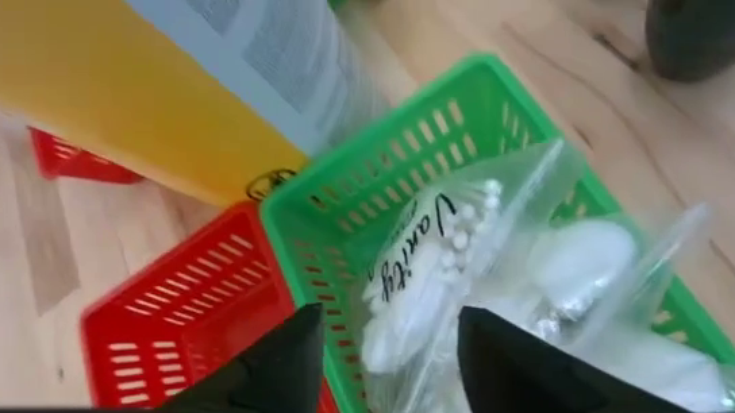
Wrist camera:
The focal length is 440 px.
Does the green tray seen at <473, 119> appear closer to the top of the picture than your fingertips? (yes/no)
Yes.
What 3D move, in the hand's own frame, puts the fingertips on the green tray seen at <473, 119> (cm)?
Right: 4.2cm, then up: 4.0cm, then forward: 9.7cm.
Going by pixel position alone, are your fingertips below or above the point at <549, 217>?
Below.
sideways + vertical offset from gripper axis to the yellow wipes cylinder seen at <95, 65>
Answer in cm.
Left: 7.6cm, then up: 6.0cm.
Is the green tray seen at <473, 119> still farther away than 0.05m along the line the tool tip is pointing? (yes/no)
Yes.
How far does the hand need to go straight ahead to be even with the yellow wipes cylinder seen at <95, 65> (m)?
0.024m.
